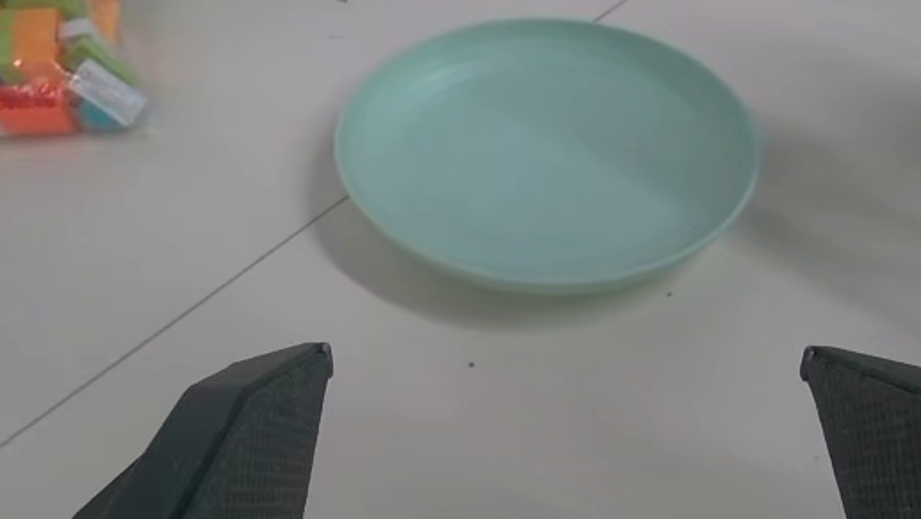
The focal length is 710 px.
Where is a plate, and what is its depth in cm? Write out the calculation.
Pixel: (549, 154)
Endpoints: (334, 156), (759, 156)
Apparent span = 759 - 334 = 425 px
Real span ≈ 18.6 cm
Depth = focal length * real span / apparent span = 710 * 18.6 / 425 = 31.1 cm
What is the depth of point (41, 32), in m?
0.342
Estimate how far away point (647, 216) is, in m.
0.305
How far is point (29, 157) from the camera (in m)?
0.353
